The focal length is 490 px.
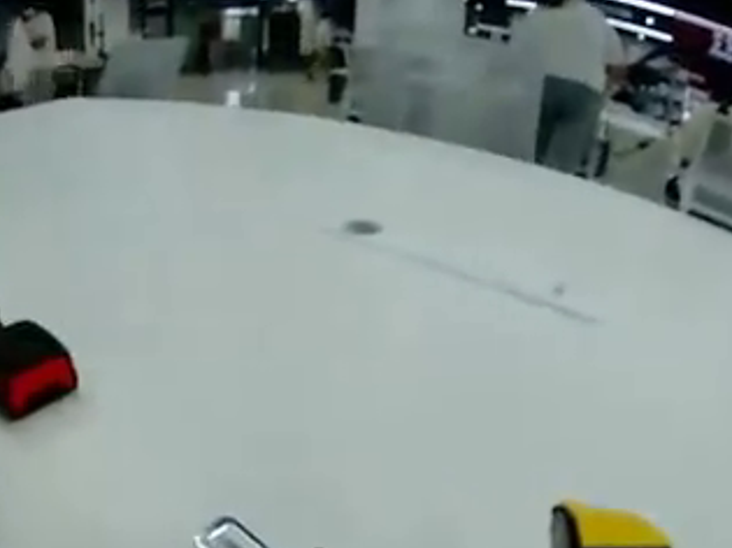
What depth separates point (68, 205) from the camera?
520 mm

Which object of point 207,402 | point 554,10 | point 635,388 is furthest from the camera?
point 554,10

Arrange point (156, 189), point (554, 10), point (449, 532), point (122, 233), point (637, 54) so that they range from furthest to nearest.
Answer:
point (637, 54) → point (554, 10) → point (156, 189) → point (122, 233) → point (449, 532)

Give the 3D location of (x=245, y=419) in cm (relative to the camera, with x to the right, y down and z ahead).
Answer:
(-6.5, 8.0, 25.6)

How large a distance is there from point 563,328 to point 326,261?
219 millimetres

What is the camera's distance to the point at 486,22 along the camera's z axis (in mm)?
5072

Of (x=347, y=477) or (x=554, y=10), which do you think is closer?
(x=347, y=477)

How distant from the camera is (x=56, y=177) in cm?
62.8

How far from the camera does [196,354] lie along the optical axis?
0.30 m

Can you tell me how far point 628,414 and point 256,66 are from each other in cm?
598.3

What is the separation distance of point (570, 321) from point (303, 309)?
9.04 inches

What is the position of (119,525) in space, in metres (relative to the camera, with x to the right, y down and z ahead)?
(-0.105, 0.114, 0.178)

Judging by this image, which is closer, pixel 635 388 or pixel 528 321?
pixel 635 388

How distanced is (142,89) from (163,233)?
1.24 meters

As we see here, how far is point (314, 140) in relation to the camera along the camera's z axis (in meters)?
0.94

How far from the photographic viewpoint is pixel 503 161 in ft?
3.14

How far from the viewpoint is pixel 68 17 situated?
458.8cm

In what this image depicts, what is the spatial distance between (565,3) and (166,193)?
97.06 inches

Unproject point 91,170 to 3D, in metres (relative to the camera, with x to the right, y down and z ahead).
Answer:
(-0.413, -0.167, 0.661)

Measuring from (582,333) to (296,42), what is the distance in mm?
5778

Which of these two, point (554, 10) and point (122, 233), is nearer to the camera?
point (122, 233)

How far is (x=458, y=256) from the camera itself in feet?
1.61

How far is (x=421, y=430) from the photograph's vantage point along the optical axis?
0.27 m
